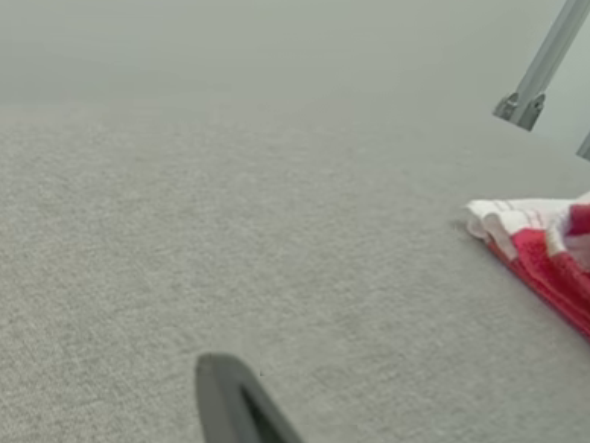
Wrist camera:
The depth at the point at [531, 9] is 116.1 centimetres.
The point at [522, 90] appears at a camera distance of 123.4 centimetres.
When the point at [467, 46] and the point at [327, 244] are compared by camera distance, the farther is the point at [467, 46].
The distance of the point at [140, 258] from the point at [522, 90] is about 106.3 centimetres.
The camera is separated from the point at [140, 258] by 25.4 centimetres.
